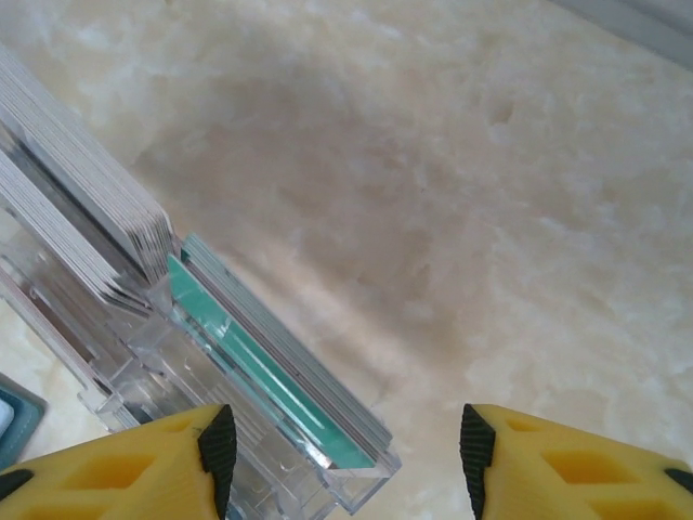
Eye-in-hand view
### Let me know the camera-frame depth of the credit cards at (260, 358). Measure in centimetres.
About 13.0 centimetres.

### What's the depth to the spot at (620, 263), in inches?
The spot at (620, 263) sits about 9.7 inches away.

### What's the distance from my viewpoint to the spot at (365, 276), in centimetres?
Somewhere near 24.3 centimetres.

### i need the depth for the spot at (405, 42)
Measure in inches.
That's 10.3 inches.

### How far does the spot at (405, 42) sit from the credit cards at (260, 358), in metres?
~0.220 metres

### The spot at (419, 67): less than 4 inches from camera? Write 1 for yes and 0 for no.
0

